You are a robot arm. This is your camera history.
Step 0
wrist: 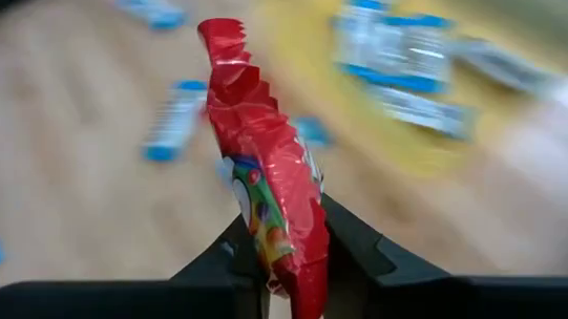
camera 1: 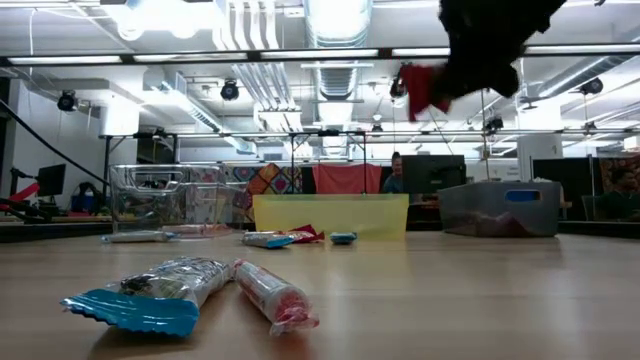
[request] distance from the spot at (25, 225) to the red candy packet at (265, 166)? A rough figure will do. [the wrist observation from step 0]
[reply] About 34 centimetres.
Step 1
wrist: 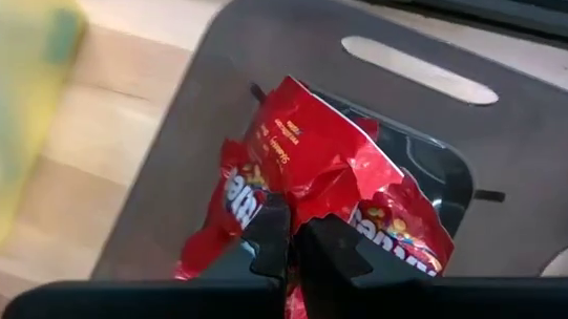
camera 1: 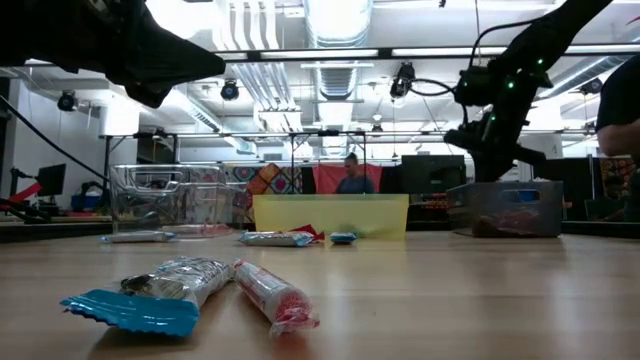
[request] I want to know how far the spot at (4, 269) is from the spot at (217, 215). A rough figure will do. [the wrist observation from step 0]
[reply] About 20 centimetres.
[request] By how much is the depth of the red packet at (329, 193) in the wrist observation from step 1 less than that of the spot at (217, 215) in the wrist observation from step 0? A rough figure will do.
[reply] 19 centimetres.
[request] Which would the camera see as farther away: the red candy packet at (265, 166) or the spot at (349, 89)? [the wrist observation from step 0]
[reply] The spot at (349, 89).
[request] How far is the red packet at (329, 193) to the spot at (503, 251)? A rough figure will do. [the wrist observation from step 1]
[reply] About 13 centimetres.
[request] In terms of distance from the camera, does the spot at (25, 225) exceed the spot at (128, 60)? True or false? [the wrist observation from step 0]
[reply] False.
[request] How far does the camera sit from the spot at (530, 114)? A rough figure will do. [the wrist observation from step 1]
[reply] About 18 centimetres.
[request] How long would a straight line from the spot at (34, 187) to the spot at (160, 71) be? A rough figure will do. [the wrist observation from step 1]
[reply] About 11 centimetres.
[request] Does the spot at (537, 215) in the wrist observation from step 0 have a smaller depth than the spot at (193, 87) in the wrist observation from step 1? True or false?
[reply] False.
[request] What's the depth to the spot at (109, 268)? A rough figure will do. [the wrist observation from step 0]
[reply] About 28 centimetres.
